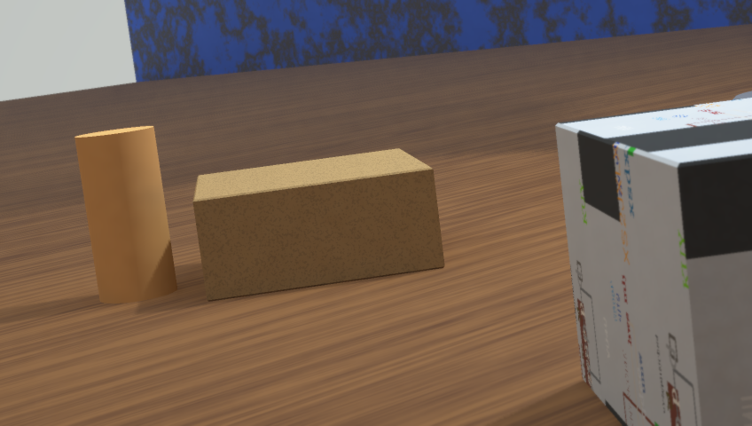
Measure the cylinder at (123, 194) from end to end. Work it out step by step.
Actual span: about 8.0 cm
Endpoints: (113, 129), (140, 300)
Span in the image = sqrt((140 - 113)^2 + (300 - 129)^2) = 173 px
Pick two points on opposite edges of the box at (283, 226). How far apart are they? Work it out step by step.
Actual span: about 10.7 cm
Endpoints: (198, 239), (436, 205)
Span in the image = sqrt((436 - 198)^2 + (239 - 205)^2) = 240 px
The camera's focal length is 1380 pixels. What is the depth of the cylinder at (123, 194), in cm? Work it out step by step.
Depth = focal length * actual span / span in the image = 1380 * 8.0 / 173 = 63.8 cm
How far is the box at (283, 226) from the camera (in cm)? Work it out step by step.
Depth = focal length * actual span / span in the image = 1380 * 10.7 / 240 = 61.5 cm
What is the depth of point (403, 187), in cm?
61.4
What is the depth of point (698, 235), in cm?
27.6
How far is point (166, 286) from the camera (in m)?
0.642
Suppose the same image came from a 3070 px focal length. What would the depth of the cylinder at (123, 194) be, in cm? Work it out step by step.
Depth = focal length * actual span / span in the image = 3070 * 8.0 / 173 = 142.0 cm
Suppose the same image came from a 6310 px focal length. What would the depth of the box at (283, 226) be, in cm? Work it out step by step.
Depth = focal length * actual span / span in the image = 6310 * 10.7 / 240 = 281.3 cm
